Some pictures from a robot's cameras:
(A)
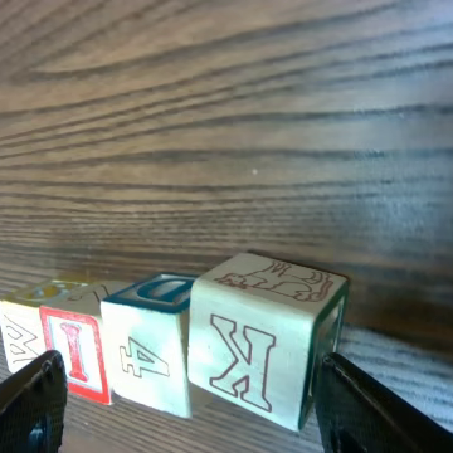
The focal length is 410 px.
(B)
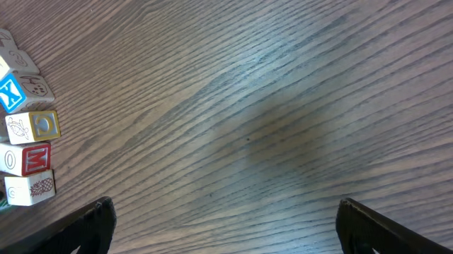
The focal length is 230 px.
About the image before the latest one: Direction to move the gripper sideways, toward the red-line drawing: right.
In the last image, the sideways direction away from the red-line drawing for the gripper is right.
